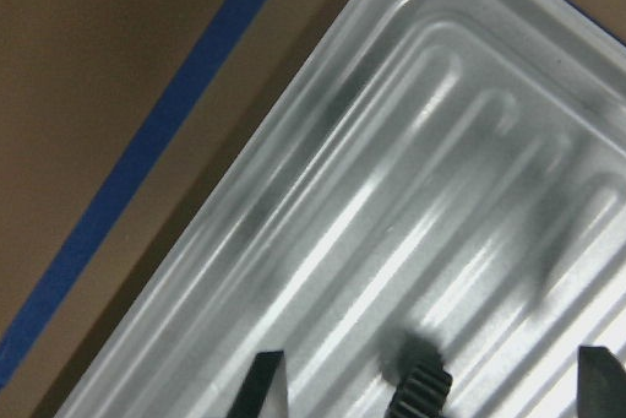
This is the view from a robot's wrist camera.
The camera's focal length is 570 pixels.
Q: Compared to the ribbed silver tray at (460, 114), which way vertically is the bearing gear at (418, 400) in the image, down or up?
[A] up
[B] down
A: [B]
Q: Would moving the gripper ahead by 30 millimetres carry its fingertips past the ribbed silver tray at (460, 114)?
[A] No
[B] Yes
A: [B]
